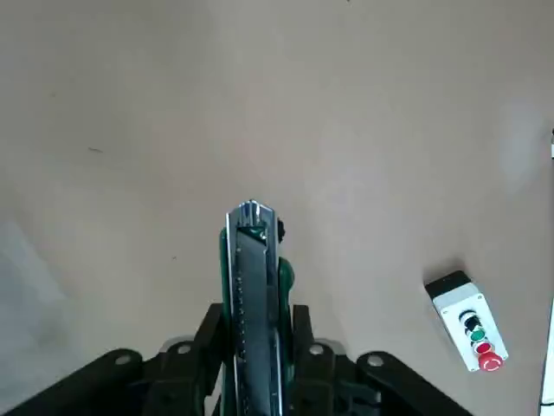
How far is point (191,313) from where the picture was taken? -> 23.6 in.
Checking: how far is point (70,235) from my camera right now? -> 20.9 in.
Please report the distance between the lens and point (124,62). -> 16.9 in.
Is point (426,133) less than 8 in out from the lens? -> No.
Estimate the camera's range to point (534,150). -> 19.0 in.
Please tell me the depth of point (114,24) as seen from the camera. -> 16.2 in.
